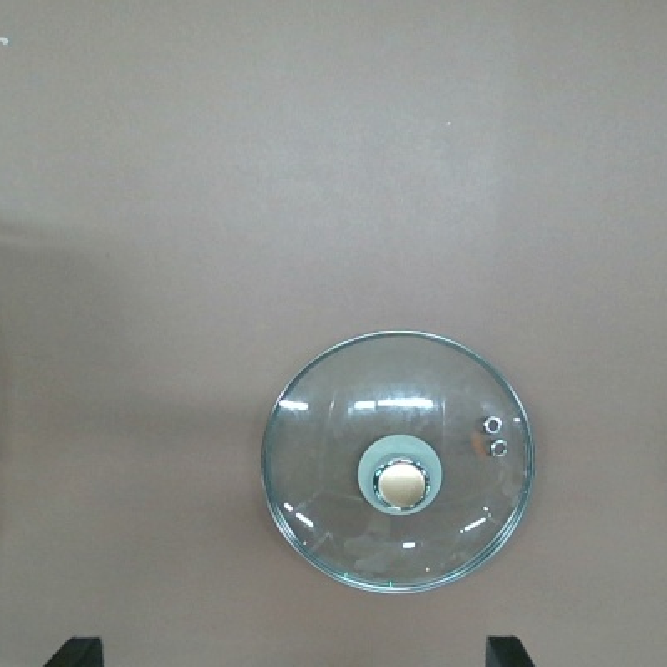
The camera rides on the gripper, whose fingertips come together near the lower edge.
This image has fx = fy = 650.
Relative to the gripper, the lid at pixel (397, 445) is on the right.
